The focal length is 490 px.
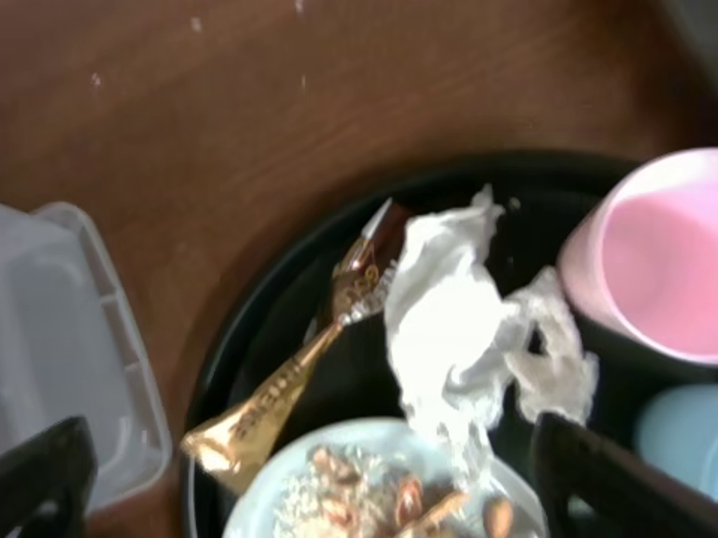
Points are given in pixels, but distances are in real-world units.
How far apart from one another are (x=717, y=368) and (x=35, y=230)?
0.414 m

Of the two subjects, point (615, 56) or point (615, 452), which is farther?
point (615, 56)

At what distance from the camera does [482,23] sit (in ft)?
1.005

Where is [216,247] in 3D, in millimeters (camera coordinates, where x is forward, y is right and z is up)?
(310, -93, 14)

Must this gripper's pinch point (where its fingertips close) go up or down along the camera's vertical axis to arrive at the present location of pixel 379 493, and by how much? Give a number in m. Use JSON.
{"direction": "down", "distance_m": 0.092}

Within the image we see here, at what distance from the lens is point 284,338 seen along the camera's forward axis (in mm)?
292

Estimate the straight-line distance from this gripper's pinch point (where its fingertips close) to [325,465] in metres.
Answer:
0.201

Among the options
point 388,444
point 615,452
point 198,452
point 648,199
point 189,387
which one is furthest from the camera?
point 189,387

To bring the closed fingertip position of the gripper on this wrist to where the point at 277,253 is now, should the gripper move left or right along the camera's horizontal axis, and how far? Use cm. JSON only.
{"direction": "left", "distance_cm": 3.9}

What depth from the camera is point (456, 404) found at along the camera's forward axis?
0.819 ft

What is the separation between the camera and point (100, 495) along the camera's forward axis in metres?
0.298

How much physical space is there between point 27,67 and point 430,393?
36.6cm

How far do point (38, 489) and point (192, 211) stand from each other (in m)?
0.260

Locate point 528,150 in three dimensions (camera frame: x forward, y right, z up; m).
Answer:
(0.276, 0.093, 0.066)

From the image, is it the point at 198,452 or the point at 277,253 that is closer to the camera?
the point at 198,452

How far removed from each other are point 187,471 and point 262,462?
46 millimetres

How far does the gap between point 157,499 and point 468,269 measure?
238mm

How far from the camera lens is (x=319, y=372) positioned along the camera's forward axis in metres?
0.288

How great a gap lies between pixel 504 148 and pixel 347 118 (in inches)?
3.83

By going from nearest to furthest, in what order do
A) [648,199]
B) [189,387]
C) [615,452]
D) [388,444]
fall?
[615,452], [648,199], [388,444], [189,387]

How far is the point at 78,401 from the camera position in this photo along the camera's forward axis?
300 millimetres

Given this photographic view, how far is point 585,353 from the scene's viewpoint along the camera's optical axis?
0.890ft

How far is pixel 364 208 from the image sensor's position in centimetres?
27.8

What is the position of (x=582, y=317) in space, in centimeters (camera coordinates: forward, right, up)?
(27.5, 12.1, -2.7)

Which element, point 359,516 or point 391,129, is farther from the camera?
point 391,129

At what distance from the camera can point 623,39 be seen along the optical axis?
29.6 cm

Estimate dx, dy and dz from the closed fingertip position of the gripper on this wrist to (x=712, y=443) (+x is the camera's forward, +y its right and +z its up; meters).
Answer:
(0.101, 0.143, -0.032)
